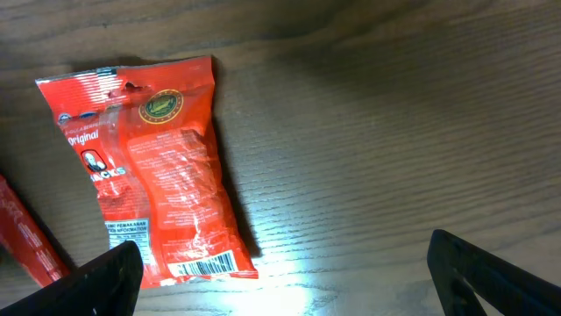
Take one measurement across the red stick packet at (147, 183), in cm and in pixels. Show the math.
Real span ≈ 15.2 cm
Endpoints: (123, 67), (169, 284)
Apparent span = √((169 − 123)² + (284 − 67)²) = 222 px
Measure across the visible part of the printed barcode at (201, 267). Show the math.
Real span ≈ 4.3 cm
Endpoints: (173, 274), (234, 260)
Apparent span = √((234 − 173)² + (274 − 260)²) = 63 px
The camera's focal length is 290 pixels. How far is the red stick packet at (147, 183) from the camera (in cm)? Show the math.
Depth = focal length × real span / apparent span = 290 × 15.2 / 222 = 19.9 cm
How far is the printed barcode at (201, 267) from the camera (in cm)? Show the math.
Depth = focal length × real span / apparent span = 290 × 4.3 / 63 = 19.8 cm
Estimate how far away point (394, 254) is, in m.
0.215
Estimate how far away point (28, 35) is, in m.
0.205
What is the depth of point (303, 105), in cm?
20.3
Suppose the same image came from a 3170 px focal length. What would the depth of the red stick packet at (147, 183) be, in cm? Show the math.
Depth = focal length × real span / apparent span = 3170 × 15.2 / 222 = 217.0 cm
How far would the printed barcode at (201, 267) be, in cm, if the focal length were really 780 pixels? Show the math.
Depth = focal length × real span / apparent span = 780 × 4.3 / 63 = 53.2 cm
